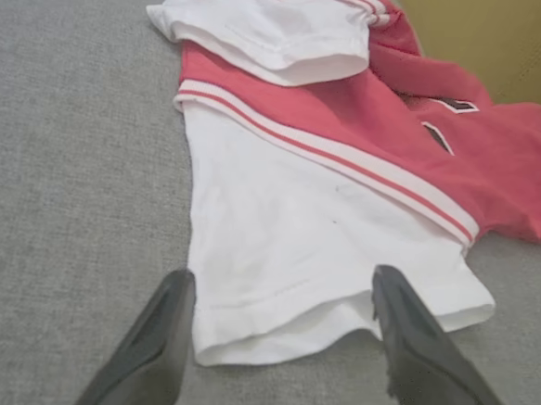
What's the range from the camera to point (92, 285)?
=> ~134 mm
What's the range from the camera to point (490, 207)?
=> ~230 mm
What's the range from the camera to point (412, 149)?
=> ~244 mm
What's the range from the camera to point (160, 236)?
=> ~157 mm
